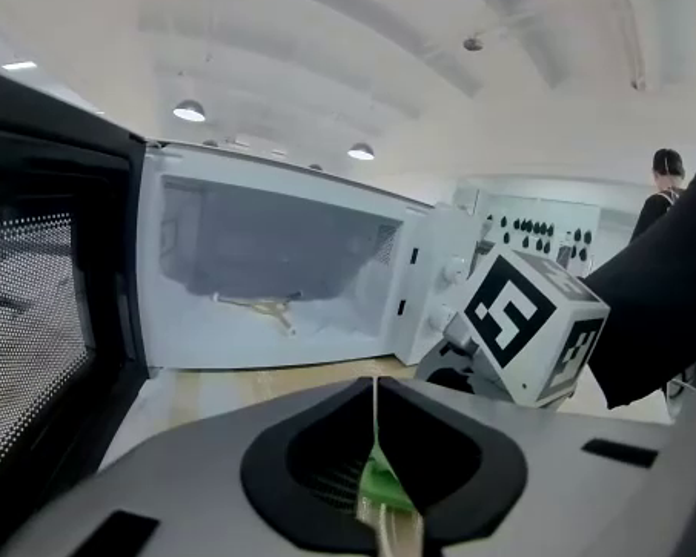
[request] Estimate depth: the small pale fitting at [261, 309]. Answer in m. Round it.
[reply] Approx. 0.37 m.
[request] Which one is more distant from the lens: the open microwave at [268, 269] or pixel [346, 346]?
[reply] The open microwave at [268, 269].
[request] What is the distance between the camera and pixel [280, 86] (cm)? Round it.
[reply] Approx. 366 cm.
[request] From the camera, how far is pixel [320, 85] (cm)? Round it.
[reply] Approx. 359 cm.
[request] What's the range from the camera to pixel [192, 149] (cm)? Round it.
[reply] Approx. 18 cm.
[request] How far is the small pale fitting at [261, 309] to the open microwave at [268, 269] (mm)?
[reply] Approx. 103 mm.
